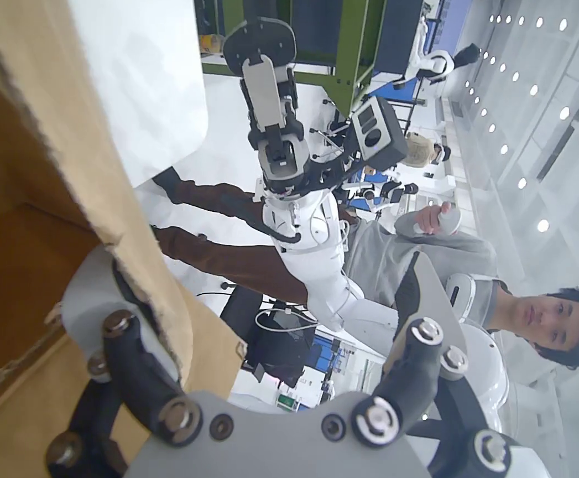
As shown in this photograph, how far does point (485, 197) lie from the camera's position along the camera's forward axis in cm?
479.5

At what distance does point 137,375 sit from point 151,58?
1.289 ft

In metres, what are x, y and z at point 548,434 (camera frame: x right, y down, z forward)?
(3.017, 2.271, 2.804)

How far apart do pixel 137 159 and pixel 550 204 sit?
5109 mm

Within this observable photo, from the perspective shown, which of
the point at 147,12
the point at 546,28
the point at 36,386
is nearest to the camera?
the point at 36,386

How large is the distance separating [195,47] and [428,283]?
0.457 metres

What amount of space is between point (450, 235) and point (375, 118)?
739mm

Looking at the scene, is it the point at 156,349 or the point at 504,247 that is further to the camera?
the point at 504,247

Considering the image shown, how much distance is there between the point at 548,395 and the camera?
297.7 cm

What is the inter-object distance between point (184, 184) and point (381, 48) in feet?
3.269

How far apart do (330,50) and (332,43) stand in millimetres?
21

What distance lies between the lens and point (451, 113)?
626.6 centimetres

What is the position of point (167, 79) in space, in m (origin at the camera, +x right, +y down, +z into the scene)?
(-0.170, -0.222, 0.354)

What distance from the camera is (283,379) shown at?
1535 millimetres

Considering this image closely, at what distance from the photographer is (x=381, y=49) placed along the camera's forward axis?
41.29 inches

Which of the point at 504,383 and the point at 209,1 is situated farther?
the point at 209,1

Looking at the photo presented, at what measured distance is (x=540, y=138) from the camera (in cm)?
395.9

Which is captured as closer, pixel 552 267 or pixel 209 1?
pixel 209 1

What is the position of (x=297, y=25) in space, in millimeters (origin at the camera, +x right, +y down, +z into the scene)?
(33, -842, 1013)

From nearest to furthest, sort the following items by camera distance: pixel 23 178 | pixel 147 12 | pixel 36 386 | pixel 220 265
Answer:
pixel 36 386, pixel 23 178, pixel 147 12, pixel 220 265

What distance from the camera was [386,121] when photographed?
0.243 metres

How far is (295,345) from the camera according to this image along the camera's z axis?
63.41 inches

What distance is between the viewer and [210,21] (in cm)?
98.6
